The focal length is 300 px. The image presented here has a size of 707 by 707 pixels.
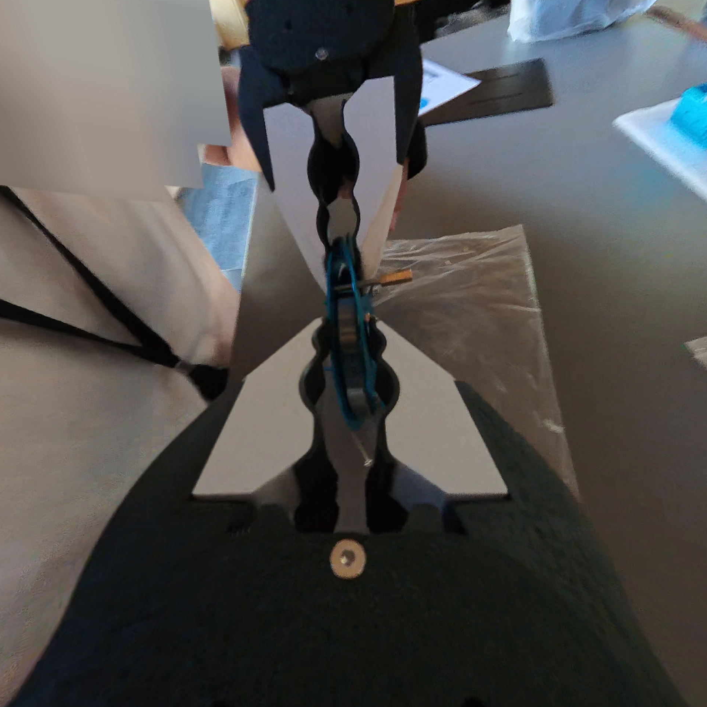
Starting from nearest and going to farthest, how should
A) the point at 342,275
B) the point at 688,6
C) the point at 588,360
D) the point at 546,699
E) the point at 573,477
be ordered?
the point at 546,699, the point at 342,275, the point at 573,477, the point at 588,360, the point at 688,6

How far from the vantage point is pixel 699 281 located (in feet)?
0.721

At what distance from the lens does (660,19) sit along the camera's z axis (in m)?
0.404

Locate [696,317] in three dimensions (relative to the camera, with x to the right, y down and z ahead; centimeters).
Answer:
(24.0, -2.6, 20.8)

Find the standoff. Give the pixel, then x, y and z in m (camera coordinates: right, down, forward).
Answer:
[398,276], at (0.021, -0.037, 0.142)

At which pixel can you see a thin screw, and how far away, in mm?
(363, 453), 213 mm

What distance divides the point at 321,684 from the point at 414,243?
0.316m

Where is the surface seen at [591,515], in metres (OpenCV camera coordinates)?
(0.135, 0.091, 0.169)

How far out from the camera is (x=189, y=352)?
0.250 m

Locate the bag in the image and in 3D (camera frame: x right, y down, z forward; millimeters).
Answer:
(460,305), at (92, -42, 256)

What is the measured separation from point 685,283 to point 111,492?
408mm

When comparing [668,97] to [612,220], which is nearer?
[612,220]

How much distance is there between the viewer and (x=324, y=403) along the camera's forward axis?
0.239m

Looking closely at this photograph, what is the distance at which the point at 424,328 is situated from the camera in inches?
9.95

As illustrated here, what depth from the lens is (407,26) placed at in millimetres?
138

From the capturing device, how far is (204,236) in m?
1.773

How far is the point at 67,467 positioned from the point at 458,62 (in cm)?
69.3

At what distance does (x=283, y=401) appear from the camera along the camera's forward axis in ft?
0.287

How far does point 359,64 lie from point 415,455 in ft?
0.587

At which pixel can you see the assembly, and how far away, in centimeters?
(344, 336), 13.9 centimeters

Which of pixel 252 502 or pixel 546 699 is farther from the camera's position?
pixel 252 502
